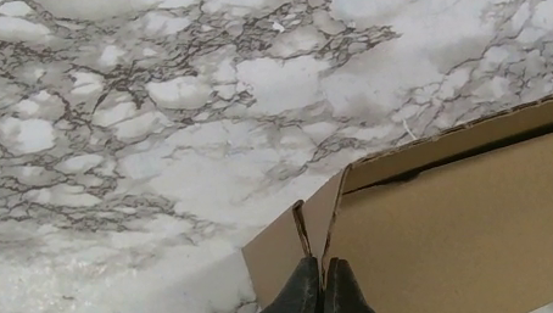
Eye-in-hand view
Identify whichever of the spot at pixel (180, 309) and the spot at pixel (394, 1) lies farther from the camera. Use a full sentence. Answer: Between the spot at pixel (180, 309) and the spot at pixel (394, 1), the greater distance from the camera belongs to the spot at pixel (394, 1).
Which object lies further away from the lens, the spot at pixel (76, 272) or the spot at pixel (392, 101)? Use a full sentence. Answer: Between the spot at pixel (392, 101) and the spot at pixel (76, 272), the one that lies farther from the camera is the spot at pixel (392, 101).
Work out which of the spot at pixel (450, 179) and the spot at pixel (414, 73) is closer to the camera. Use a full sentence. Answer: Of the spot at pixel (450, 179) and the spot at pixel (414, 73), the camera is closer to the spot at pixel (450, 179).
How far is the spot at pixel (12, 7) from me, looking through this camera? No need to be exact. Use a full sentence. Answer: The estimated depth of the spot at pixel (12, 7) from the camera is 36 cm.
